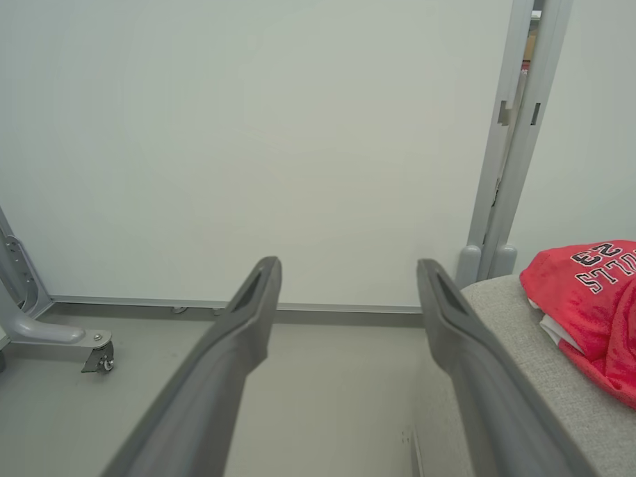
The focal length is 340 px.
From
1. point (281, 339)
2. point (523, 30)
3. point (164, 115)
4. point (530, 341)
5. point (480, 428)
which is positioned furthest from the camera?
point (281, 339)

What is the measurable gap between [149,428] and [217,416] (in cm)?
1.3

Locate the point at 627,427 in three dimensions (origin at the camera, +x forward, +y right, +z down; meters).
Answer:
(0.205, 0.217, 0.131)

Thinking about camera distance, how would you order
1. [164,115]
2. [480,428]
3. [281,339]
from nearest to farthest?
1. [480,428]
2. [164,115]
3. [281,339]

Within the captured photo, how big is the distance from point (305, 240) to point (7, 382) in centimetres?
72.6

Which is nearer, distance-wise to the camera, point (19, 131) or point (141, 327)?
point (19, 131)

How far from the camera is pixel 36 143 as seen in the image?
26.65 inches

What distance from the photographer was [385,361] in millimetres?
726

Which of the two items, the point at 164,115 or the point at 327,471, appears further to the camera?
the point at 164,115

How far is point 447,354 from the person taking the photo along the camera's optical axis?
0.082 metres

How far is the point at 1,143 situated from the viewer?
68.5 cm

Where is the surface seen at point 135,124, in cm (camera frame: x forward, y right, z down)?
(63.9, -32.7, -20.6)

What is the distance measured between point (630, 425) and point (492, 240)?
489 millimetres

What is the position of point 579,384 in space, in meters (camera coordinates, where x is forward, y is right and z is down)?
(0.244, 0.209, 0.116)

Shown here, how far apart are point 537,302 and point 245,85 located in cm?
53.8

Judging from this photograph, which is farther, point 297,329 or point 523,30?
point 297,329

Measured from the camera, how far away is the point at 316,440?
57.6cm

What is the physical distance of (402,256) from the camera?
69.8cm

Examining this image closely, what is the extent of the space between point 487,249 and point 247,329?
2.258 ft

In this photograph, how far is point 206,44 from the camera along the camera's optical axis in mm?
569

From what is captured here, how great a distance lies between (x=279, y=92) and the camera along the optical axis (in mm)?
590

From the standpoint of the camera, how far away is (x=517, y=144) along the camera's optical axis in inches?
22.62

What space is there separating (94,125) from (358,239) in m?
0.537
